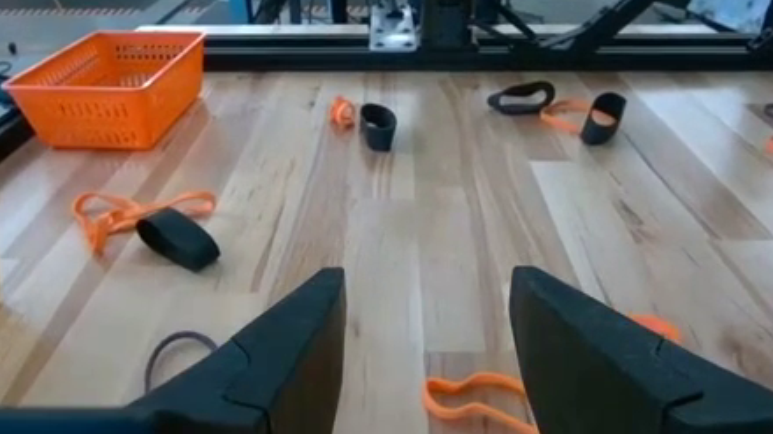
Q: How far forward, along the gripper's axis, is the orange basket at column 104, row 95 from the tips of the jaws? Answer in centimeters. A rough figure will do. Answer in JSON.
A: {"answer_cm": 33}
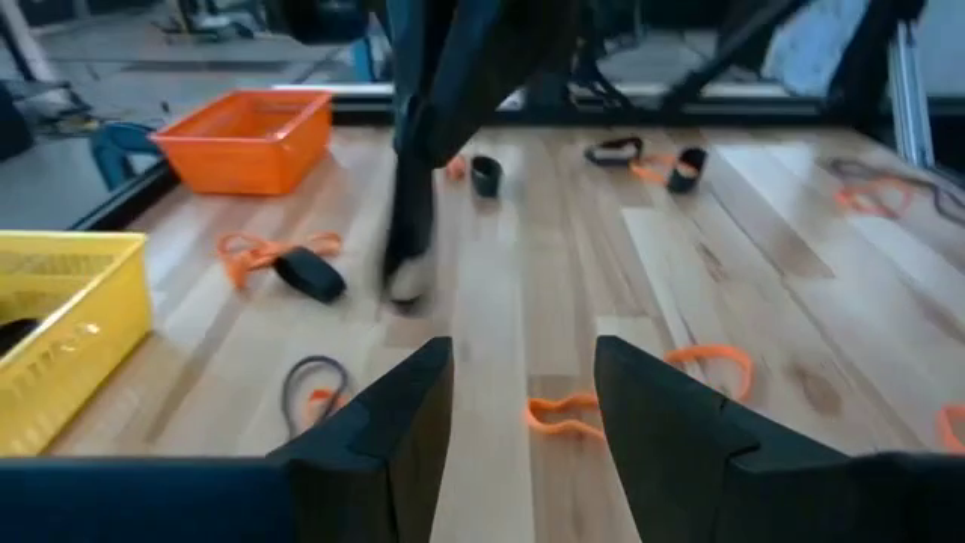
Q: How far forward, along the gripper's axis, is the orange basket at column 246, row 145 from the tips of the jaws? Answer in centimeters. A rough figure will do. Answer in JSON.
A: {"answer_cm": 32}
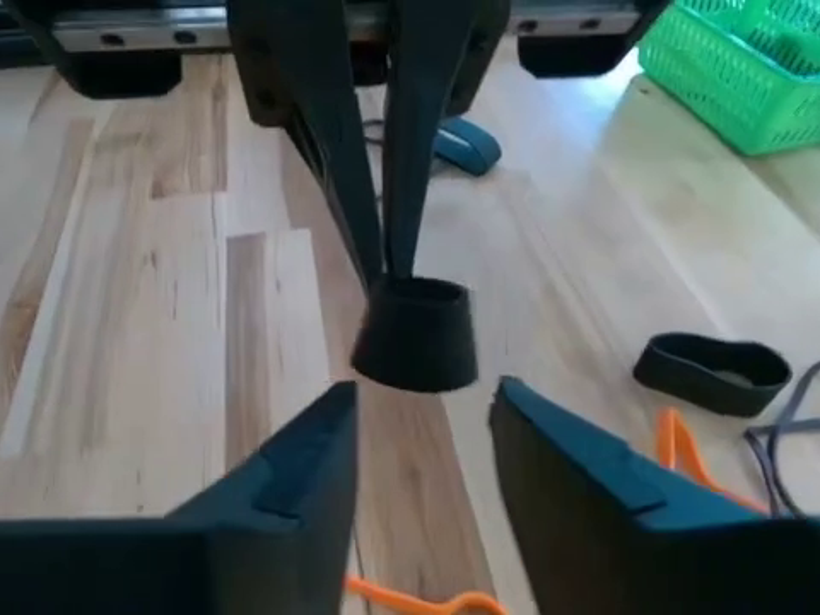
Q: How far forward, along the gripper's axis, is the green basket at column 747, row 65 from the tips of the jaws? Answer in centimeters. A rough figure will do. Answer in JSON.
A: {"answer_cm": 25}
